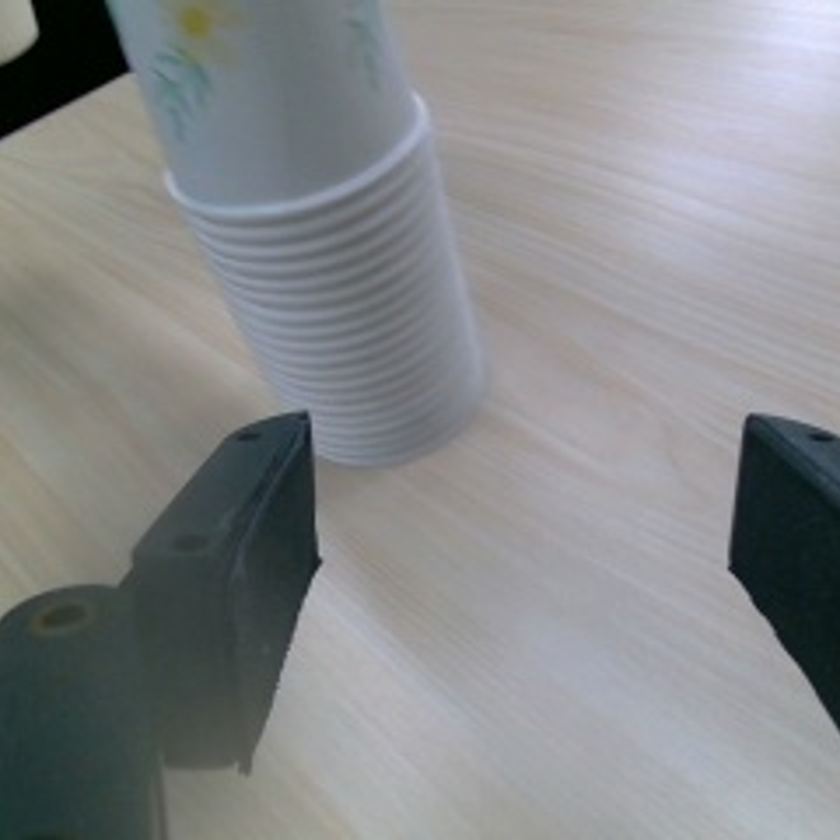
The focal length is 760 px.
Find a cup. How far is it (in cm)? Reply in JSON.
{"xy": [278, 99], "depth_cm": 16.6}
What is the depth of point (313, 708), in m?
0.203
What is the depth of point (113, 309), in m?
0.345
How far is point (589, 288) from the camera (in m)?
0.296
